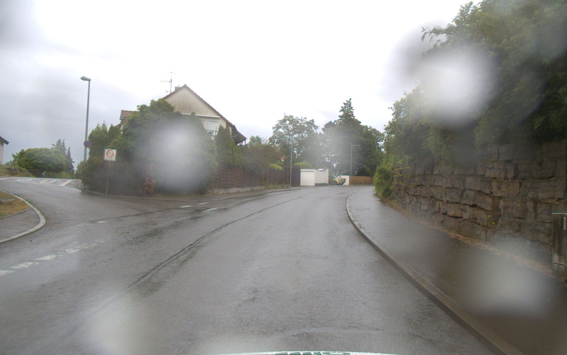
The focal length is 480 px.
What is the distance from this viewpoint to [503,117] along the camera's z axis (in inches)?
343

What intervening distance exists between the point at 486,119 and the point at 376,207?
1405 cm

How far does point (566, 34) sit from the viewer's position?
267 inches

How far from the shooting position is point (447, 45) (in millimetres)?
8226

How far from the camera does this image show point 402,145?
56.7 ft

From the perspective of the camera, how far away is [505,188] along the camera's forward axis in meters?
10.1

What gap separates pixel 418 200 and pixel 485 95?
30.8 feet

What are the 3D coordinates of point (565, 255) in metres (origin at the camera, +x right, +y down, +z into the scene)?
(4.16, 1.15, 7.15)

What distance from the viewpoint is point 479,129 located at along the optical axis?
10.1 metres

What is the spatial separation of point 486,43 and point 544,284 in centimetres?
389

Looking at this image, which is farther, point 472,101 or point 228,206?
point 228,206

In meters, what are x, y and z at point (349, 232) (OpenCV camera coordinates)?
(1.76, 1.58, 13.70)

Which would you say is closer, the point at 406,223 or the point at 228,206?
the point at 406,223

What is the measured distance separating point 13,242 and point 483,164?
1076 cm

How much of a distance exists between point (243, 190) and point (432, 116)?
29.1 m

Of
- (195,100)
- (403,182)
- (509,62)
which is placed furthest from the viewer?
(195,100)

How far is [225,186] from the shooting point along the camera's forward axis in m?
35.7

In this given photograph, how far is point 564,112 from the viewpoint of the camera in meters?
7.31

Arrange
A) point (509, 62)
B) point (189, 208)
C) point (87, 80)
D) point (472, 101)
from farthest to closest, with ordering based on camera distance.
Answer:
point (87, 80) → point (189, 208) → point (472, 101) → point (509, 62)

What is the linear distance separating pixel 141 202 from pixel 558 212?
19413 millimetres

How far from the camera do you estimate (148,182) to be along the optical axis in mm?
26255

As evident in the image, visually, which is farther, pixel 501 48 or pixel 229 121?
pixel 229 121

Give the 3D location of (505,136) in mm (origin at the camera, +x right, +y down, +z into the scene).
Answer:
(4600, -770, 10082)
